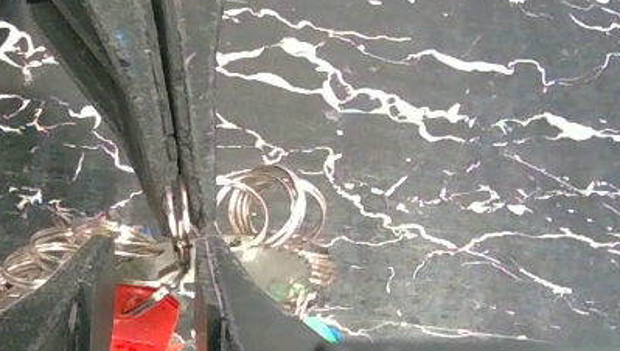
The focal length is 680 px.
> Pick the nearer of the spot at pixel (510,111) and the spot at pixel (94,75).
The spot at pixel (94,75)
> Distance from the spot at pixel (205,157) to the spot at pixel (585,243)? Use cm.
About 28.6 cm
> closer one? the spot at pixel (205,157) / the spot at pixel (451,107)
The spot at pixel (205,157)
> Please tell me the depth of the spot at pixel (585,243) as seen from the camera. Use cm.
About 38.4 cm
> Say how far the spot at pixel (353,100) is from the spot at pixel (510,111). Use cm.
About 9.2 cm
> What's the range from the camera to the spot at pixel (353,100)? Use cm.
About 38.7 cm
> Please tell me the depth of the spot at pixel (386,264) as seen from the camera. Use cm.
About 34.7 cm
